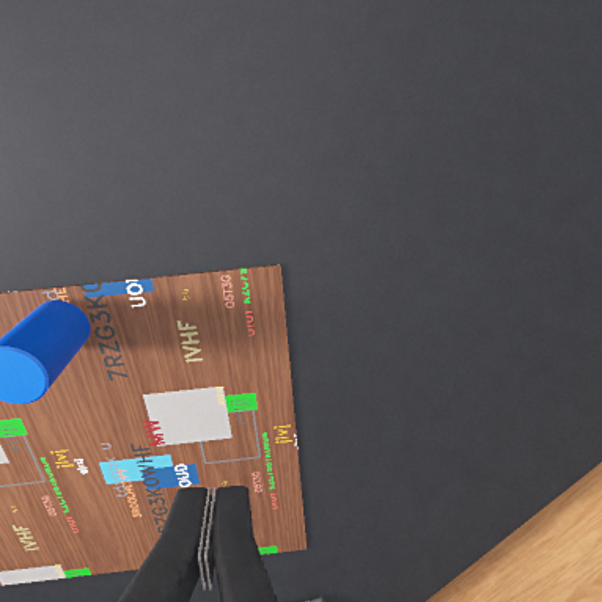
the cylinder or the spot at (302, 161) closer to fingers The cylinder.
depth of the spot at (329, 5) Roughly 19.4 cm from the viewpoint.
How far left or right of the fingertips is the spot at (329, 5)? Just about 5.0 cm right.
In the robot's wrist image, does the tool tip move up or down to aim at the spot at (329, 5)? Up in the wrist-cam view.
